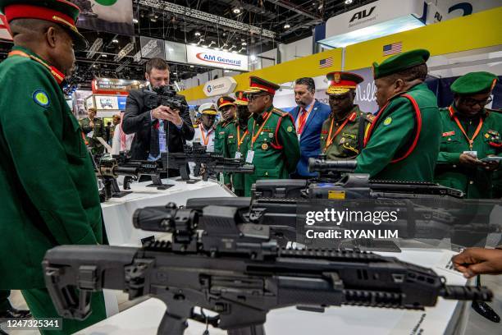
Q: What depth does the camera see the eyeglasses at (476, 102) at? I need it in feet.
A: 4.6
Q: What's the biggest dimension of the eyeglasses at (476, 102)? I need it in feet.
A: 0.5
